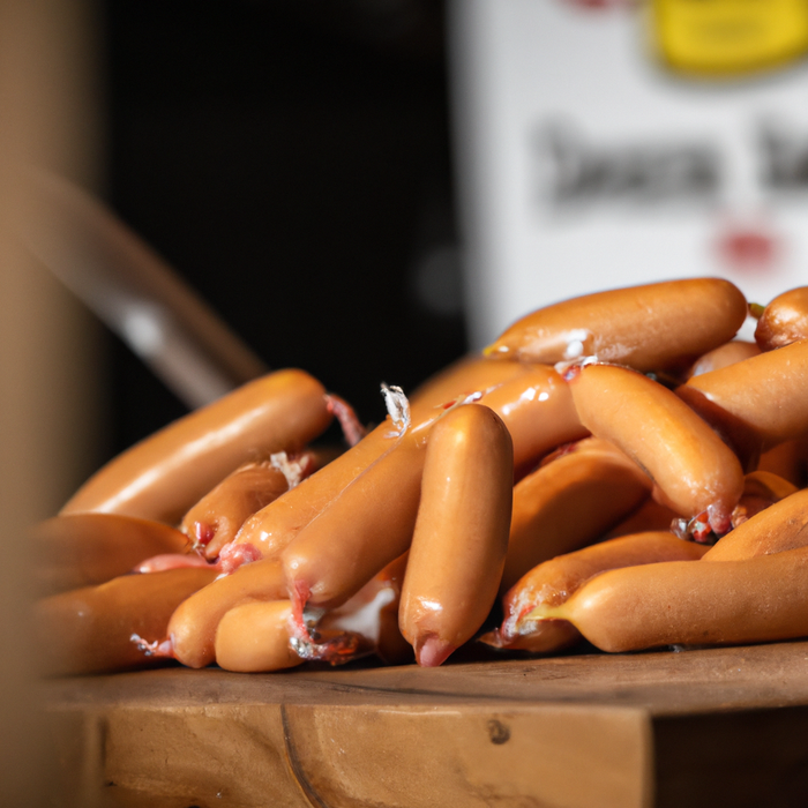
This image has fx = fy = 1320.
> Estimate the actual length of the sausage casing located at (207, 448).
10.8 cm
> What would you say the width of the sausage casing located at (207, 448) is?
2.7 cm
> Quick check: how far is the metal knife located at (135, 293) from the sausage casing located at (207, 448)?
23.3 cm
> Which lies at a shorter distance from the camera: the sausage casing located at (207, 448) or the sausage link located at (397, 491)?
the sausage link
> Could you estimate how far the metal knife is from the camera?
70.3 cm
